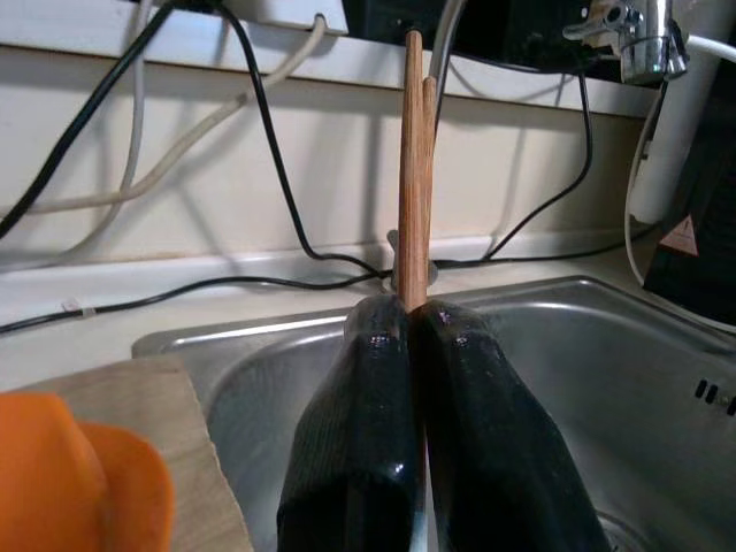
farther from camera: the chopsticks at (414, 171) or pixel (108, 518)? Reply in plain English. It's pixel (108, 518).
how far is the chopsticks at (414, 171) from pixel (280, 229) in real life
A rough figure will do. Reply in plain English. Approximately 0.37m.
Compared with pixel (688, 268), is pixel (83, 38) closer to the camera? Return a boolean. True
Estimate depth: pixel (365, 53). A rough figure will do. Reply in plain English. About 0.40m from the camera.
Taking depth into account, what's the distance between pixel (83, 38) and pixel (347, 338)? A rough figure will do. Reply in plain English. I'd say 0.35m.
